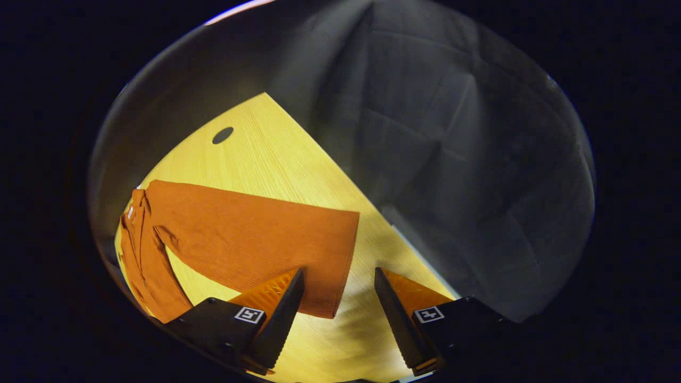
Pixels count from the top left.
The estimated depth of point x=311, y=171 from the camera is 20.5 cm.
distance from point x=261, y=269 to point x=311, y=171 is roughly 14.0 cm
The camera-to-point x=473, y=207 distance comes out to 40.5 cm.
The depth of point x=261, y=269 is 14.6 cm.
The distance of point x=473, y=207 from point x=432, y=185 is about 15.9 cm.
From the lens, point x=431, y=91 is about 30.0 cm away.
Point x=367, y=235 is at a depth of 16.0 cm.
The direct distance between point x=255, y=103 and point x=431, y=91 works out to 43.6 cm.
